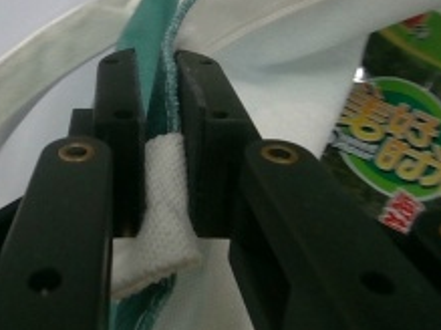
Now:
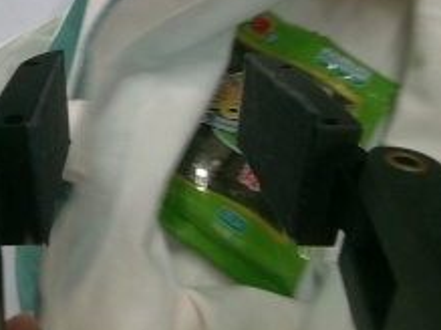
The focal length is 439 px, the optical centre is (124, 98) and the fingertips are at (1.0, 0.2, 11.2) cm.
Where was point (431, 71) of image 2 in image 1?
out of view
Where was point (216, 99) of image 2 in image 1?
[346, 112]
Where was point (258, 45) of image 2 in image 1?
[403, 42]
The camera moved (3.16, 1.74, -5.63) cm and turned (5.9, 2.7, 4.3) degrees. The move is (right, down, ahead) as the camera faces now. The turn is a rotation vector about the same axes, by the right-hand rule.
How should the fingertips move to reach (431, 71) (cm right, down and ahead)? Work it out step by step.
Same point in image 1: out of view, so can't triangulate
Estimated depth ≈ 23.0 cm
Right of the camera ≈ 16.3 cm
Down from the camera ≈ -1.5 cm
From the fingertips = (right, down, depth) − fingertips = (16.3, -1.5, 23.0) − (1.0, 0.2, 11.2) = (15.3, -1.7, 11.8) cm
Between the fingers? no
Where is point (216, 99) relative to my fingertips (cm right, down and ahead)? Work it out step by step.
Same point in image 1: (346, 112)
Lens distortion: small
Corrected for the turn = (346, 112) rotated by (-5.9, -2.7, -4.3) degrees = (324, 141)
Parallax in x = 324 − 216 = 108 px
Pixels from centre = 324 − 124 = 200 px
Depth = (focal length × move right − pixels from centre × move ahead) ÷ parallax = (439 × 3.16 − 200 × (-5.63)) ÷ 108 = (1387.24 − (-1126)) ÷ 108 = 2513.24 ÷ 108 = 23.3 cm
Right of the camera = (x − centre x) × depth ÷ focal length = (216 − 124) × 23.3 ÷ 439 = 4.9 cm
Down from the camera = (y − centre y) × depth ÷ focal length = (99 − 98) × 23.3 ÷ 439 = 0.1 cm
From the fingertips = (right, down, depth) − fingertips = (4.9, 0.1, 23.3) − (1.0, 0.2, 11.2) = (3.9, -0.1, 12.1) cm
Between the fingers? no
